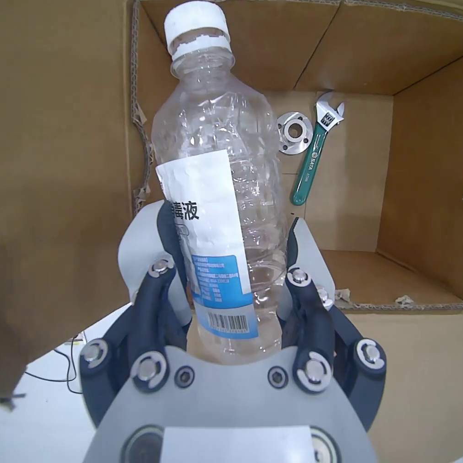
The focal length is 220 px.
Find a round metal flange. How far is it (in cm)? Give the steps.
Position in the image: (296, 132)
Edges: (294, 111), (297, 154)
Size in the image = sqrt((297 - 294)**2 + (154 - 111)**2) = 43 px
Physical size ~ 5.4 cm
Depth = focal length * physical size / size in the image = 220 * 5.4 / 43 = 27.6 cm
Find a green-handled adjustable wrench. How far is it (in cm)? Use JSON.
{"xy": [317, 147], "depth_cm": 29.4}
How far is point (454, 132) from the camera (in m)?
0.194
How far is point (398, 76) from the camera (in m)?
0.227
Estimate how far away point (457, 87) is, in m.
0.186
